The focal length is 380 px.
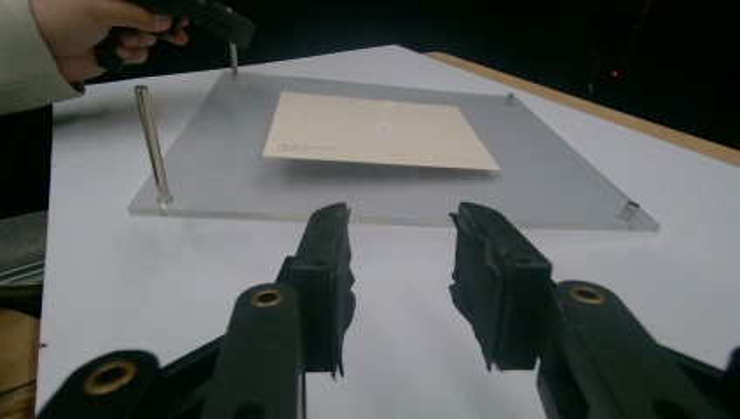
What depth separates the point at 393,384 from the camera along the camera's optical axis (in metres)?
0.164

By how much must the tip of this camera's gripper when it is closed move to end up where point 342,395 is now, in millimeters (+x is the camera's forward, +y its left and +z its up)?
(47, 20, -72)

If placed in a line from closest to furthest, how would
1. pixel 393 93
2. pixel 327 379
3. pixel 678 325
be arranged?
pixel 327 379, pixel 678 325, pixel 393 93

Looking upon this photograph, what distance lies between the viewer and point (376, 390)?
0.162 m

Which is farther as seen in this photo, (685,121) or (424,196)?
(685,121)

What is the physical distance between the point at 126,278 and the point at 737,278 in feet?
1.153

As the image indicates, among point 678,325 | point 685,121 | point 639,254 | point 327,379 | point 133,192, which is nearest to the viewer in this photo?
point 327,379

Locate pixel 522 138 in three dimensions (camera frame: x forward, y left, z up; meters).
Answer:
(0.367, -0.149, 0.068)

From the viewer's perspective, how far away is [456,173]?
0.308m

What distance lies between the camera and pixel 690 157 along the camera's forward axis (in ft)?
1.126

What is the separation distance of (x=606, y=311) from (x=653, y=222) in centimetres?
25.3

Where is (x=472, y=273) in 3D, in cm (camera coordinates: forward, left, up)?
(8.9, -2.4, -1.5)

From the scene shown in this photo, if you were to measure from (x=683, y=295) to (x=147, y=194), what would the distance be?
34.4 centimetres

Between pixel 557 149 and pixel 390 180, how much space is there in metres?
0.171

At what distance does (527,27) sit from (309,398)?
1.562 metres

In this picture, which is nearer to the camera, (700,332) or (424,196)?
(700,332)

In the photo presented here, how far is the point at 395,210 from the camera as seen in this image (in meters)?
0.265

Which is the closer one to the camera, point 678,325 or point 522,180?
point 678,325

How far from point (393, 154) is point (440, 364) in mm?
170

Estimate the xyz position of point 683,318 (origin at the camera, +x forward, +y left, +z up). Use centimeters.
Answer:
(19.7, -16.4, -5.7)

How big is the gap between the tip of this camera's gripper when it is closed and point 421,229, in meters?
0.140

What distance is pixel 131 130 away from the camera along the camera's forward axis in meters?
0.363

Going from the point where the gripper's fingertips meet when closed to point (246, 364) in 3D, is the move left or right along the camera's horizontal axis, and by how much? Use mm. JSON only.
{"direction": "left", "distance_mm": 26}

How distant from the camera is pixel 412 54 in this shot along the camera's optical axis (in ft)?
1.996

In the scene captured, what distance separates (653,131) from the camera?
0.435 meters

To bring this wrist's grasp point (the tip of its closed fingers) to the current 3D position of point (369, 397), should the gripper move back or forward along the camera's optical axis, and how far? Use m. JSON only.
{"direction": "forward", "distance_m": 0.047}

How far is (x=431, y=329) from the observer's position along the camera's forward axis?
18.8cm
